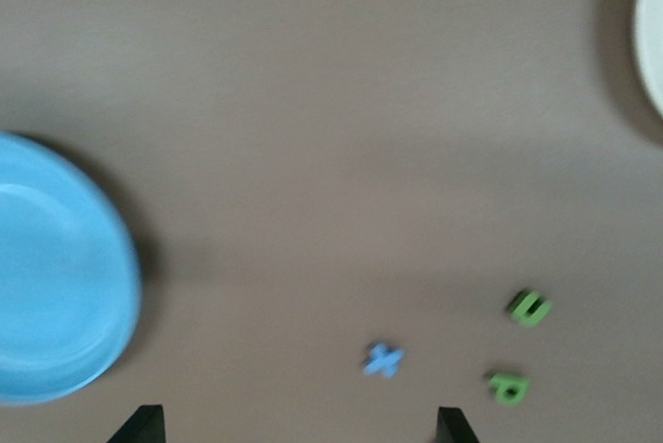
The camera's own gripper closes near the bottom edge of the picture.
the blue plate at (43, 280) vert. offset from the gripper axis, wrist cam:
up 31 mm
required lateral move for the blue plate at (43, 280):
left
